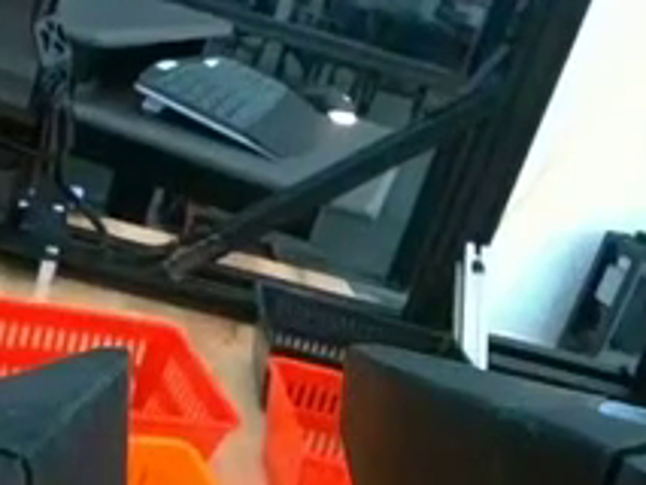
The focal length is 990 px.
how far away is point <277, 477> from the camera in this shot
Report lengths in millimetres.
553 millimetres

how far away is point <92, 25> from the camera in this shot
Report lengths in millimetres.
1045 millimetres

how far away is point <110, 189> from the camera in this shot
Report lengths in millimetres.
1022 millimetres

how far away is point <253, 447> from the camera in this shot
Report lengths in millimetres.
608 millimetres

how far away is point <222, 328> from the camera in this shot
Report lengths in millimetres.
778 millimetres

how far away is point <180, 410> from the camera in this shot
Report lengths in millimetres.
546 millimetres

